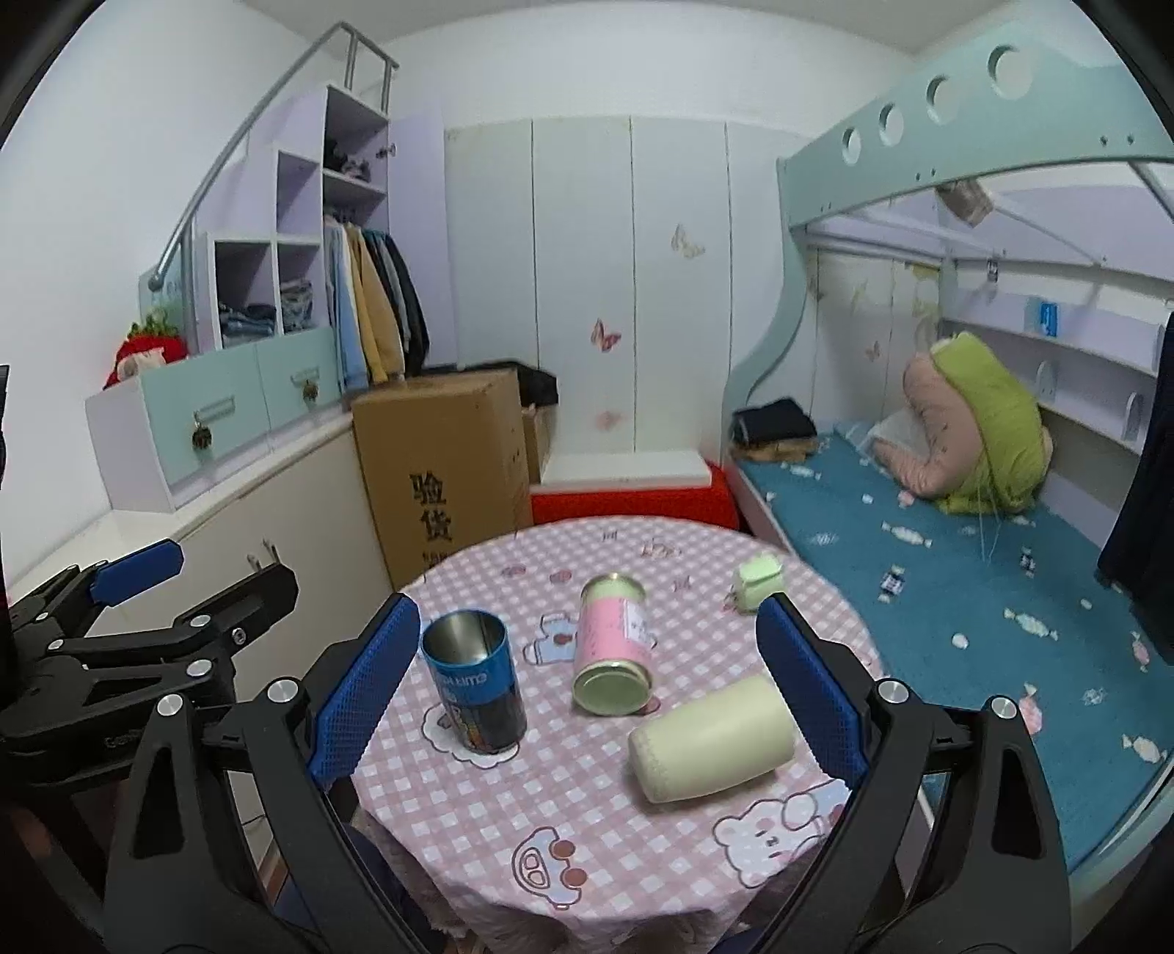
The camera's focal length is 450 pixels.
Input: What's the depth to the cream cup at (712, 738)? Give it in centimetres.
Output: 25.4 centimetres from the camera.
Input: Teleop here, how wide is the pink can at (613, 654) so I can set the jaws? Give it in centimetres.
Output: About 6.8 centimetres across.
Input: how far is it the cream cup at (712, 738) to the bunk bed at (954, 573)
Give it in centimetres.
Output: It comes to 105.9 centimetres.
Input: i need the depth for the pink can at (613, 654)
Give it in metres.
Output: I'd say 0.345 metres.
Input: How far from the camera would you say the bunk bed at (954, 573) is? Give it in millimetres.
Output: Estimated at 858 millimetres.
